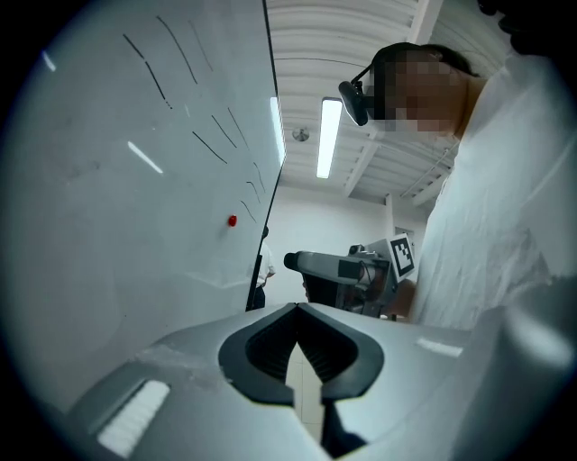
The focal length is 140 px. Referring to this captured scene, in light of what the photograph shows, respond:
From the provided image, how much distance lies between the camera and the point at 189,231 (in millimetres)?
189

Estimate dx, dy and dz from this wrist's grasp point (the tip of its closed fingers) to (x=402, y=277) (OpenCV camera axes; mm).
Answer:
(151, 12, 46)

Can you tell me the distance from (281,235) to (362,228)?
5.141 ft

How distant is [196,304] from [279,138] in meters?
0.657

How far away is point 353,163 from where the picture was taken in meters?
2.022

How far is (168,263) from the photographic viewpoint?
15.1 cm

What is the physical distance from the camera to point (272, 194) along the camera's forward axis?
1.994ft

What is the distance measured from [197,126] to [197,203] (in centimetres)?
11.9

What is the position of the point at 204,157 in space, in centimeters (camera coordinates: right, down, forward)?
(-13.8, -12.0, 18.1)

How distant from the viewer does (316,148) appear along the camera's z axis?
190.1cm

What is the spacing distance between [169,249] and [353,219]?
2764mm

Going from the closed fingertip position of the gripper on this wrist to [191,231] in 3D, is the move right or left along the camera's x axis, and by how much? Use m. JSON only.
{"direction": "left", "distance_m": 0.167}

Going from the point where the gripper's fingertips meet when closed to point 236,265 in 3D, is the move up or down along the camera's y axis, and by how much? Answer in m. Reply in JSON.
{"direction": "down", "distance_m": 0.046}

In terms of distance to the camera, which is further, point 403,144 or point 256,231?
point 403,144

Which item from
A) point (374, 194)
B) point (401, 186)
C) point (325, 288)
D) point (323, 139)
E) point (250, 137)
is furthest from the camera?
point (374, 194)

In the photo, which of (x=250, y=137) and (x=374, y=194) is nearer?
(x=250, y=137)

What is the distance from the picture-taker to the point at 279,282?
2129 millimetres

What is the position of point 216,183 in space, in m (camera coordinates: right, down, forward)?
(-0.139, -0.092, 0.231)

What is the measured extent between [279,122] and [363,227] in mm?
2503

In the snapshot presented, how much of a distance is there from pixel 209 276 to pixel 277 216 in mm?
2266

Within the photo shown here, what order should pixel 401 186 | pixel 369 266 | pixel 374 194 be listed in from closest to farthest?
pixel 369 266
pixel 401 186
pixel 374 194

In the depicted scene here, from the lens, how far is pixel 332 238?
239.3 centimetres

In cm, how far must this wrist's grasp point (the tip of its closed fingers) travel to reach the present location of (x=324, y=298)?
11.9

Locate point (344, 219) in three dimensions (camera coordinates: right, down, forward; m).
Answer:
(1.052, -0.237, 2.510)

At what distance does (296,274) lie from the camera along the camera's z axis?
2175 mm

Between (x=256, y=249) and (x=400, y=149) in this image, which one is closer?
(x=256, y=249)

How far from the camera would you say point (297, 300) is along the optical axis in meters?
2.053
